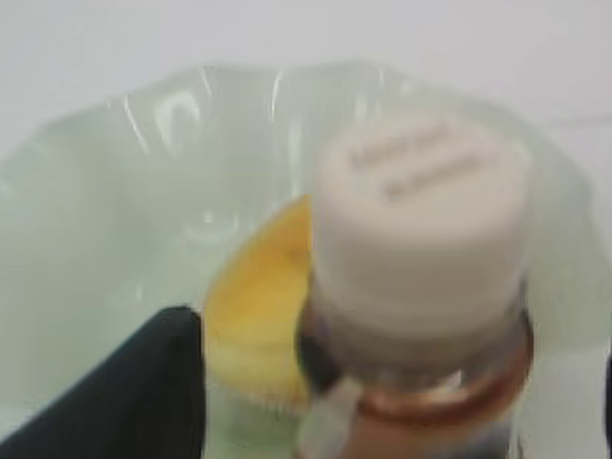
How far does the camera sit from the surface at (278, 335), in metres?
0.248 metres.
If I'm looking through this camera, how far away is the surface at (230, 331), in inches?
9.7 inches.
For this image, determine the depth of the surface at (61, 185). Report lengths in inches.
12.8 inches.
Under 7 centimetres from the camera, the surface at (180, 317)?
No.
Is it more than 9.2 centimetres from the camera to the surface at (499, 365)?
Yes.
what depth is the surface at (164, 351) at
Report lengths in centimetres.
10.6 centimetres.
